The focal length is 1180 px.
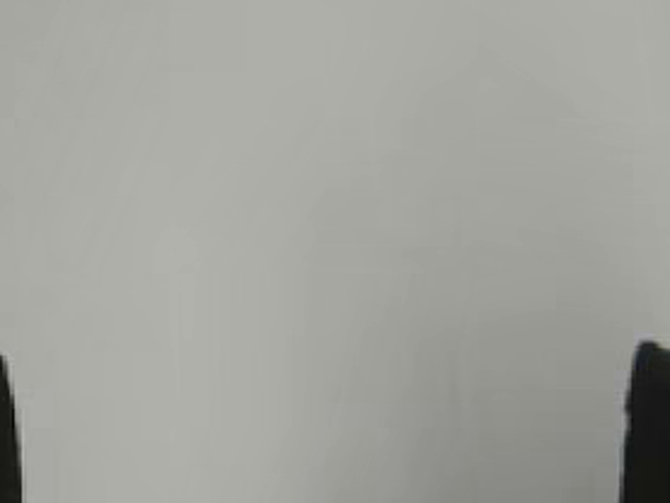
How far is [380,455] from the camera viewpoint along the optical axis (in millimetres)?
304

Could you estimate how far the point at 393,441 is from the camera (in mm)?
306

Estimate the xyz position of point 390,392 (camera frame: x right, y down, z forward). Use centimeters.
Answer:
(1.5, 3.7, 31.3)

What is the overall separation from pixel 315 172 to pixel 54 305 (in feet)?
0.277

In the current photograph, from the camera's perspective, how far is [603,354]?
311 millimetres

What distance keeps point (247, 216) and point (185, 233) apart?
0.019 metres

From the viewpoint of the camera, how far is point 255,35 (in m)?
0.382

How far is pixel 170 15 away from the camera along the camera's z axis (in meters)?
0.390

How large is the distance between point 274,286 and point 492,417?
0.071m

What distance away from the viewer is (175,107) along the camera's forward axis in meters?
0.370

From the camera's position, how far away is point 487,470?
299 millimetres

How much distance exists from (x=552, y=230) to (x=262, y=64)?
0.357 ft

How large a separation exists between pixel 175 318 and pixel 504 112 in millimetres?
116

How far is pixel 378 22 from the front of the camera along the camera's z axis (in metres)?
0.380

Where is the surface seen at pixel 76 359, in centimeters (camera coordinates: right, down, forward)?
(-7.1, 2.9, 32.8)

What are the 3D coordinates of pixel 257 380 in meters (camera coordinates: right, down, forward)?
(-0.021, 0.034, 0.318)

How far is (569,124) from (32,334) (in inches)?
6.56

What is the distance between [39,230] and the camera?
350 millimetres
